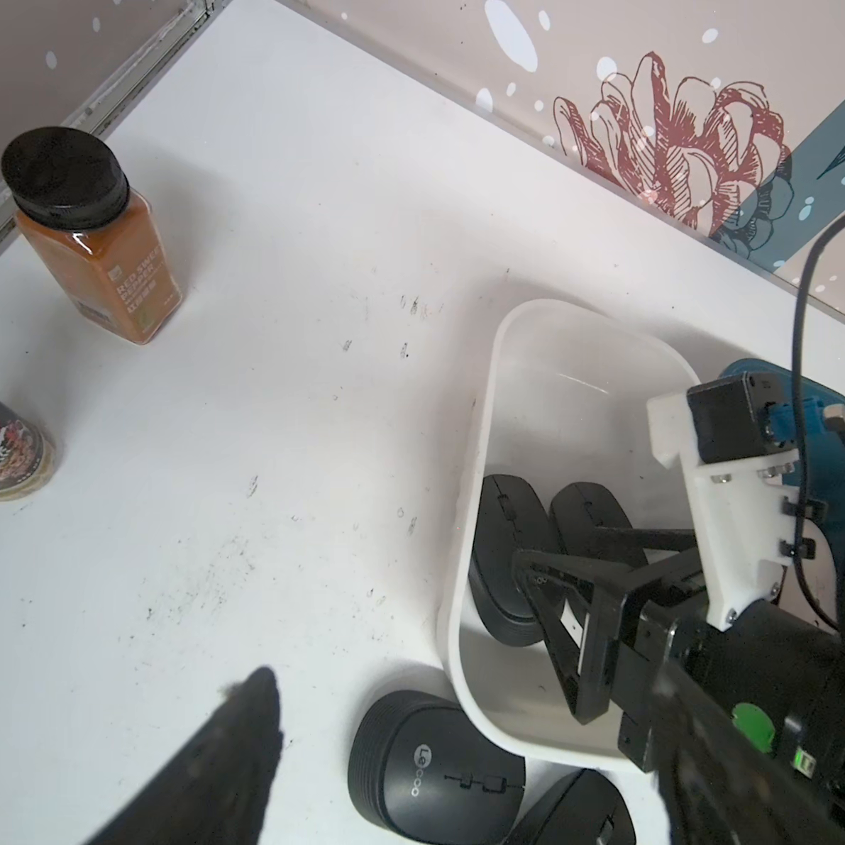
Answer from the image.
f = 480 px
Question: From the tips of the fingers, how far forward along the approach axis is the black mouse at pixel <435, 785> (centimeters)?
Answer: 7.2cm.

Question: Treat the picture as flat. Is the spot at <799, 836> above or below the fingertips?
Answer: Below.

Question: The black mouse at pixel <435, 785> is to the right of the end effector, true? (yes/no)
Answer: No

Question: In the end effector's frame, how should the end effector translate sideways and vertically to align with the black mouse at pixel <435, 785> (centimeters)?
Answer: Left by 1.4cm and down by 17.2cm.

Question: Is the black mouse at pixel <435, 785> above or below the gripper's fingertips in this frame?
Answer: Below.

